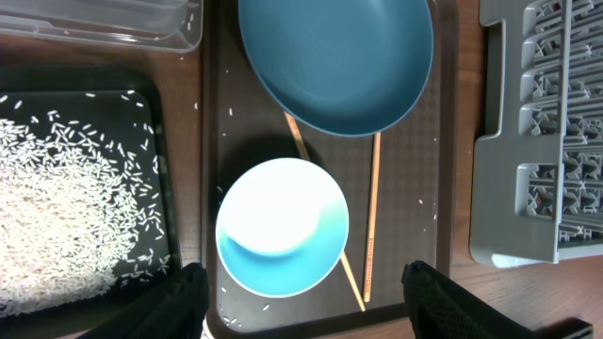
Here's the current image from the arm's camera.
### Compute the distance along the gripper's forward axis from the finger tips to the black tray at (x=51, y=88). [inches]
~6.5 in

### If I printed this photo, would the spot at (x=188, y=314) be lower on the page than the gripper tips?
yes

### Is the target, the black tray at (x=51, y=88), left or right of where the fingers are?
left

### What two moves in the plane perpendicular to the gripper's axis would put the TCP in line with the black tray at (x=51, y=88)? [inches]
left by 7.6 in, then up by 1.0 in

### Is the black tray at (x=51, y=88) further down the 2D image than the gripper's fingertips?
no

